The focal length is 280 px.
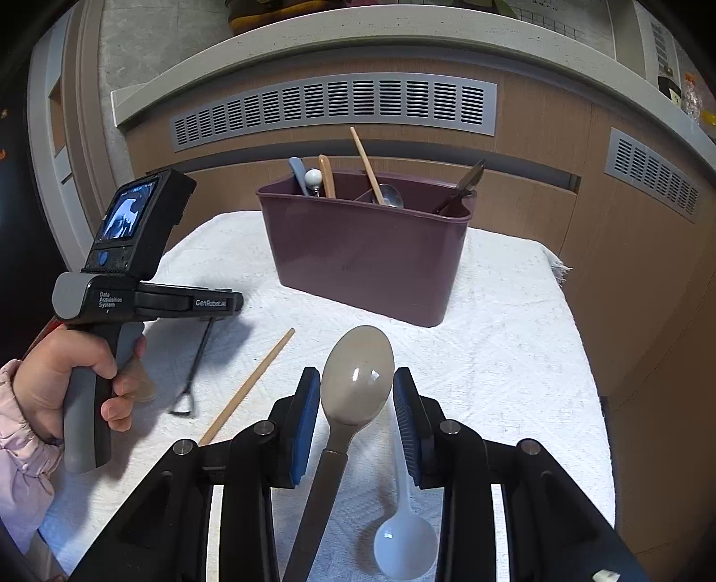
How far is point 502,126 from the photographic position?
0.28 m

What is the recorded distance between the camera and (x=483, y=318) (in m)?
0.24

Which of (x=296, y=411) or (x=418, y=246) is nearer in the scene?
(x=296, y=411)

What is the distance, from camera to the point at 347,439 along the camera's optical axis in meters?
0.11

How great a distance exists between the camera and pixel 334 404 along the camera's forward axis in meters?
0.12

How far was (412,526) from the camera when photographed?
11.6 centimetres

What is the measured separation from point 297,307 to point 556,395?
0.804 ft

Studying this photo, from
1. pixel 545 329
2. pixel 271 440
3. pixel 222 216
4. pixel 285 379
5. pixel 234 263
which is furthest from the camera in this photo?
pixel 222 216

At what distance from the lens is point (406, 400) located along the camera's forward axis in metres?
0.09

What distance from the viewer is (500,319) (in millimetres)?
237

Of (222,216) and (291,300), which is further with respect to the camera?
(222,216)

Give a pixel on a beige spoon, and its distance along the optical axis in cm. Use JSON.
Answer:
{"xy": [358, 390], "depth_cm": 12.2}

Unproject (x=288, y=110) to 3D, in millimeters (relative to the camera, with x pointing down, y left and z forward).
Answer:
(-296, 103, 336)

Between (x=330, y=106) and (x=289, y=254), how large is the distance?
25.1cm

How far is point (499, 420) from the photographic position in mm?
163

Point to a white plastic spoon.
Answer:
(405,551)

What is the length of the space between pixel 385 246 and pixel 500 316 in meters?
0.14

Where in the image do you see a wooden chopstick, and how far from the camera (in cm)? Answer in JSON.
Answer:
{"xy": [249, 384], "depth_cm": 19.3}

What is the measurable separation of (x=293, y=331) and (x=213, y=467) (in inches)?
6.91

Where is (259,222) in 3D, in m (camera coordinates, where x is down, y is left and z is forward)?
(-0.134, 0.159, 0.418)

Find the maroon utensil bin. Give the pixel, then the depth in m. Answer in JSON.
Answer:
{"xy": [367, 260], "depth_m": 0.216}
